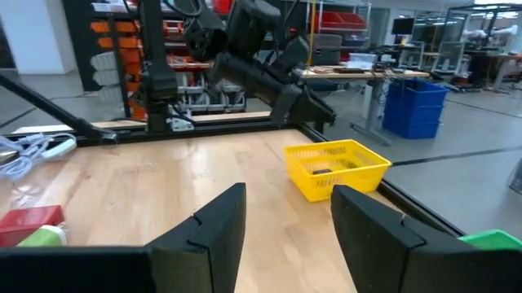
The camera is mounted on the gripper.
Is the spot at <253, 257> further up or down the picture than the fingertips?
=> In the picture, the spot at <253, 257> appears further down.
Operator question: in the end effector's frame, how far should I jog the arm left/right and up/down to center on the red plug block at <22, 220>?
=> The gripper should go 31 cm left and 14 cm down.
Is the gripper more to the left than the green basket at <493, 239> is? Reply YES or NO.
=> YES.
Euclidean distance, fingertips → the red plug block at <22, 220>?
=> It measures 38 cm.
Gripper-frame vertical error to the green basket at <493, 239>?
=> For the arm to point straight at the green basket at <493, 239>, its up/down shift in the gripper frame is 13 cm down.
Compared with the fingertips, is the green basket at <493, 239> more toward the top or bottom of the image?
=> The green basket at <493, 239> is nearer the bottom of the image than the fingertips.
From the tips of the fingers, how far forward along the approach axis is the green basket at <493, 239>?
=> 13 cm or so.
